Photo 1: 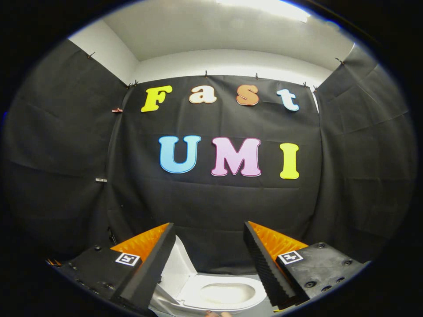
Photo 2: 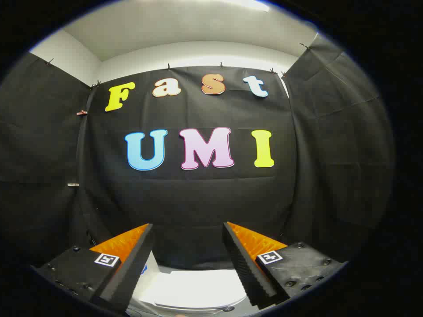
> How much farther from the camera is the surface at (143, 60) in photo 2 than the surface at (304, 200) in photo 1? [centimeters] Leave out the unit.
18.1
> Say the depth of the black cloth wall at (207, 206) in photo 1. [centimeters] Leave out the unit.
91.7
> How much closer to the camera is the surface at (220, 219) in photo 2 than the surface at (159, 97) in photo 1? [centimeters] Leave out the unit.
24.2
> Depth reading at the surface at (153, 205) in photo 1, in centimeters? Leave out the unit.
93.5
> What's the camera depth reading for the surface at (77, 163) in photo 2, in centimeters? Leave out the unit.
74.2
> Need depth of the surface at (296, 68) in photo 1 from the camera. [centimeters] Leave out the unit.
129.0
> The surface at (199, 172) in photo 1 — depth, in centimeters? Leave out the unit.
96.7
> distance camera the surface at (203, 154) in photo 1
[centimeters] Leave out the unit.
99.6
